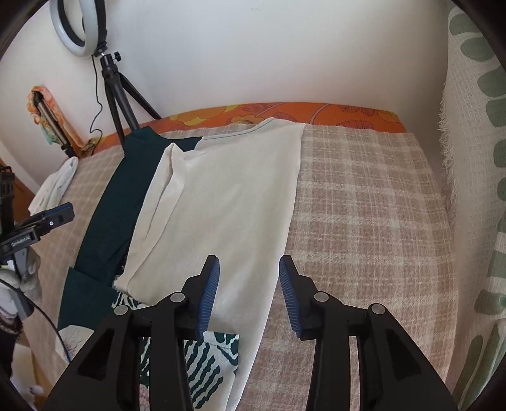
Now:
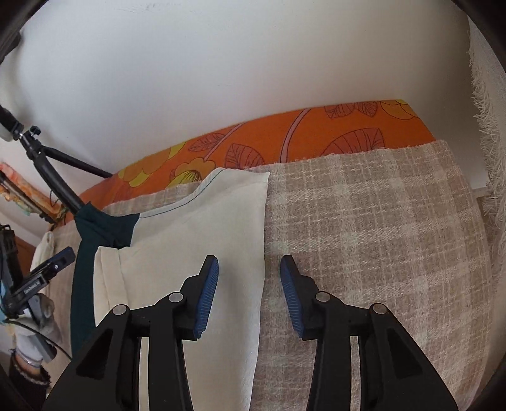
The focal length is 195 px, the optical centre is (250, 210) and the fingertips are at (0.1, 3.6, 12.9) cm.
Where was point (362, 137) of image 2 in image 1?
[360, 124]
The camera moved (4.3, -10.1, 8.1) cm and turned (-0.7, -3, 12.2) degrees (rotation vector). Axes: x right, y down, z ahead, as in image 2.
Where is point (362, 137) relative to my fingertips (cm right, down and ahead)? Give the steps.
Same point in image 1: (360, 124)
Lens distortion: too large to triangulate
Estimated depth: about 15.5 cm
Right of the camera: about 10.8 cm
Down from the camera: about -7.0 cm
From the fingertips = (right, down, depth) - fingertips = (10.8, -7.0, 15.5) - (0.1, 3.6, 12.9) = (10.7, -10.6, 2.6) cm
Between the fingers? no
